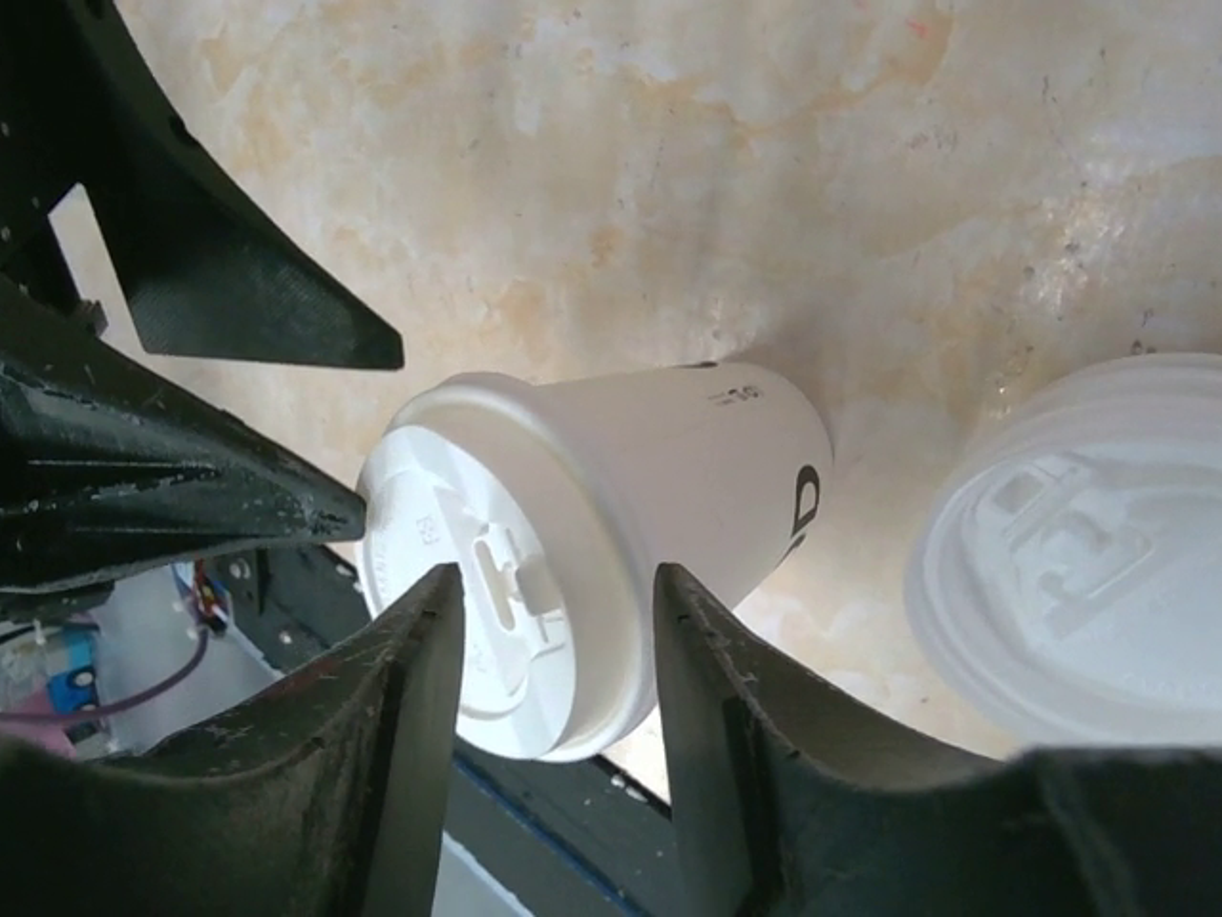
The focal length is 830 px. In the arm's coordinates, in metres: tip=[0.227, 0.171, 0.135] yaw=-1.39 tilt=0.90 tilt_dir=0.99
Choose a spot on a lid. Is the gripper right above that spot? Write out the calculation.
Lid: at (1150, 568)
Where the gripper would land: (609, 555)
Gap right in the picture ≈ 0.078 m
Gap up in the picture ≈ -0.005 m
Picture right, in the arm's axes = (cos(yaw), sin(yaw)) = (cos(-1.39), sin(-1.39)) = (0.180, -0.984)
Picture up, in the arm's axes = (-sin(yaw), cos(yaw)) = (0.984, 0.180)
Move = gap right · picture right + gap up · picture up = 0.078 · (0.180, -0.984) + (-0.005) · (0.984, 0.180) = (0.009, -0.078) m
Target = tip + move = (0.227, 0.171) + (0.009, -0.078) = (0.236, 0.093) m
Distance to move = √(0.009² + (-0.078)²) = 0.079 m
Lined up (within 0.02 m)? 0.079 ≥ 0.02, so no
